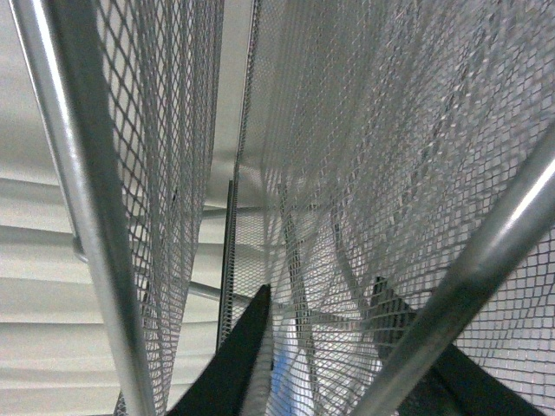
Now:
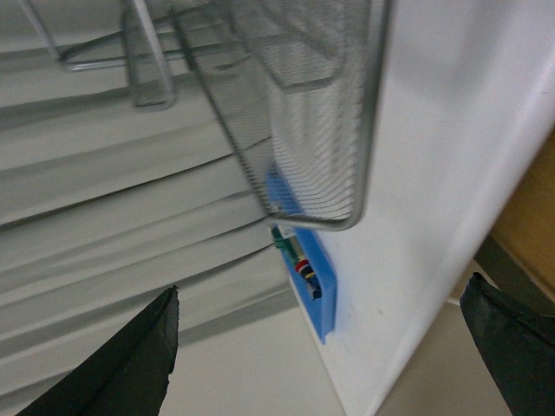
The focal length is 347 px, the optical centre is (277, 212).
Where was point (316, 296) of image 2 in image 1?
out of view
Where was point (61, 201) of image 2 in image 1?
[29, 317]
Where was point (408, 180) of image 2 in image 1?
out of view
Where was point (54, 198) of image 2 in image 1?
[22, 313]
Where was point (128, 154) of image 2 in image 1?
hidden
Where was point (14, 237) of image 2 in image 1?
out of view
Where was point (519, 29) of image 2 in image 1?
out of view
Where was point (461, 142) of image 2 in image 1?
out of view
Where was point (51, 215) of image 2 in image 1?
[12, 324]
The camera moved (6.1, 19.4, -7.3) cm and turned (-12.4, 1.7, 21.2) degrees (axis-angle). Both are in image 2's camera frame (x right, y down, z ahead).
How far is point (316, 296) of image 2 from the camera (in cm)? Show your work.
Same point in image 1: out of view, so can't triangulate
Depth by eye ≈ 66.3 cm
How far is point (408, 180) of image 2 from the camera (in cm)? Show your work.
Same point in image 1: out of view, so can't triangulate
Depth by eye ≈ 28.9 cm
